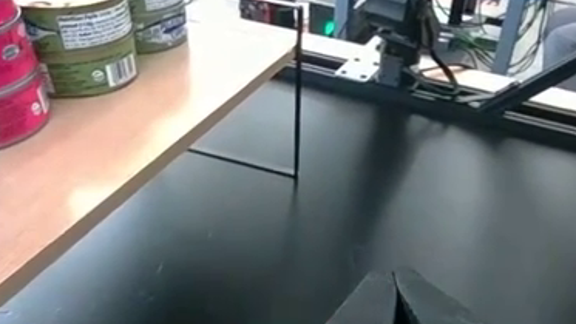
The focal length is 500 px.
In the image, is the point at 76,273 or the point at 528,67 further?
the point at 528,67

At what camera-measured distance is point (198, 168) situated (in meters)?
0.565

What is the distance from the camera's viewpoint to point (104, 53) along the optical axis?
0.373 m

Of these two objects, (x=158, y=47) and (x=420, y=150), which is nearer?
(x=158, y=47)

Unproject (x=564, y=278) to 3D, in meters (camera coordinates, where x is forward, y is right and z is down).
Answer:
(0.417, 0.250, 0.105)

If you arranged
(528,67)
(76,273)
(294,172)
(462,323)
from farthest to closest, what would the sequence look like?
(528,67) → (294,172) → (76,273) → (462,323)

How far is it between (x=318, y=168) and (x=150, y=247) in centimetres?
20.0

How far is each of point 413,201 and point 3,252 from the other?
0.373 m

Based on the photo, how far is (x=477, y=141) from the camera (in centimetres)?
61.7

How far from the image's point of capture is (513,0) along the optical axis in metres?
1.549

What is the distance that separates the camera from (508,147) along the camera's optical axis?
0.607 meters

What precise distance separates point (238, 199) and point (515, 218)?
0.936 ft

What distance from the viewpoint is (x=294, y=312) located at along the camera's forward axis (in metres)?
0.394

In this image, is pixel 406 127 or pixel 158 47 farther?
pixel 406 127

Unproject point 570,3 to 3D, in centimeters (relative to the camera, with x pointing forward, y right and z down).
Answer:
(178.1, 104.5, -58.9)

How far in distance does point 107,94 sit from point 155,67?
57 mm

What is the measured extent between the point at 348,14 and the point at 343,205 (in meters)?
1.563

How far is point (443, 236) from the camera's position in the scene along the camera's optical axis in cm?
46.8

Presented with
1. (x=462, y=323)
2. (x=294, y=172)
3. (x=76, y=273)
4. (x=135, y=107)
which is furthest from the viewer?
(x=294, y=172)

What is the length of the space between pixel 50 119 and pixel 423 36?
466mm

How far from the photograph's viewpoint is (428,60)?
2.606 ft

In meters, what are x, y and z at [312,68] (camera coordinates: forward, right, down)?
(0.761, 0.039, -0.138)

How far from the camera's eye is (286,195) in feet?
1.724
